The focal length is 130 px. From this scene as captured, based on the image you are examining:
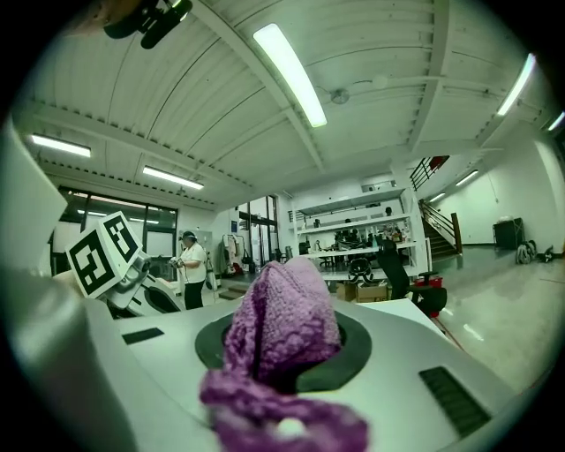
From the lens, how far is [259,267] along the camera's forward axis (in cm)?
532.1

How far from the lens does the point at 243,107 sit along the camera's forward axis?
1.27 metres

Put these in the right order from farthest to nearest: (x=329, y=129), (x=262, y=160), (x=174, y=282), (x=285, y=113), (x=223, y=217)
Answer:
1. (x=223, y=217)
2. (x=174, y=282)
3. (x=262, y=160)
4. (x=329, y=129)
5. (x=285, y=113)

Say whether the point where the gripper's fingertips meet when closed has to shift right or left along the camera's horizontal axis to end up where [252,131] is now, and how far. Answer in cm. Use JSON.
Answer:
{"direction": "left", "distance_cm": 47.5}

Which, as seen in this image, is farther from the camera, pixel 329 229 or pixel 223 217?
pixel 223 217

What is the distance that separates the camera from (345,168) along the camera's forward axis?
8.178 ft

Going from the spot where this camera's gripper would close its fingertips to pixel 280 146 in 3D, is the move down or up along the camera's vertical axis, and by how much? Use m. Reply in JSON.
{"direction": "up", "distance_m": 1.470}

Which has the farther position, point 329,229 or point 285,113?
point 329,229

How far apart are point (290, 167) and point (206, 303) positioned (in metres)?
3.65

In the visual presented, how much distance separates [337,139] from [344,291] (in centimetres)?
248.0

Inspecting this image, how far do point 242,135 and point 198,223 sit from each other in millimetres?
3255

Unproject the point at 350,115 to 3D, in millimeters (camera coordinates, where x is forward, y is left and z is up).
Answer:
(1453, -928, 1615)

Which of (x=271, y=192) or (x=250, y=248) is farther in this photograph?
(x=250, y=248)

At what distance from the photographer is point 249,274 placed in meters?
4.75

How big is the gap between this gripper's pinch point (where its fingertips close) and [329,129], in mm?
2399

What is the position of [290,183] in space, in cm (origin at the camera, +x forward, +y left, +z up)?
(306.4, -11.5, 106.3)

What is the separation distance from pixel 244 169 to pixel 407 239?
3.25m

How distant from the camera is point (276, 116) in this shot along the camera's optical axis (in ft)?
4.64

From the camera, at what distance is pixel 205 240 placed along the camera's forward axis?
11.570 ft

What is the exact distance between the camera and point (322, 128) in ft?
5.70

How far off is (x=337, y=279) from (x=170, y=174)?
10.897ft

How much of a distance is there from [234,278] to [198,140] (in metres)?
3.94

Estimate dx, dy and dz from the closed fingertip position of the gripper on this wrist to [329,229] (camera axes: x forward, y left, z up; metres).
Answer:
(2.064, -0.740, 0.018)

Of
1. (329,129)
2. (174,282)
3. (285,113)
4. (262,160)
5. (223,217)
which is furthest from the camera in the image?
(223,217)

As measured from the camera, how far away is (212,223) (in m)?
4.24

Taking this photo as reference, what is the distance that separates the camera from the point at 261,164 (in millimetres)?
2572

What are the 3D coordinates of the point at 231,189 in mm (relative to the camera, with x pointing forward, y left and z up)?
(3431, 1493, 1060)
